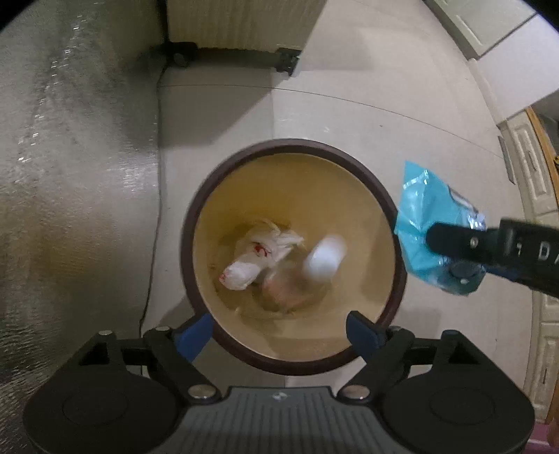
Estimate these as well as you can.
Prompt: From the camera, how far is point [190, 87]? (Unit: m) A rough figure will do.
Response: 0.51 meters

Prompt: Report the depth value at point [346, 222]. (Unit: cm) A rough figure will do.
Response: 36 centimeters

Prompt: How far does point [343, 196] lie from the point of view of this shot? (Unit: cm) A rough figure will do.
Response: 33 centimeters

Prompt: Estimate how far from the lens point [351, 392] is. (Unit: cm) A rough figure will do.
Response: 6 centimeters

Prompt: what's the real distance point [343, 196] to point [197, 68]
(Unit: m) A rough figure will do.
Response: 0.53 meters

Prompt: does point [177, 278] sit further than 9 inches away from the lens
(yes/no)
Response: yes

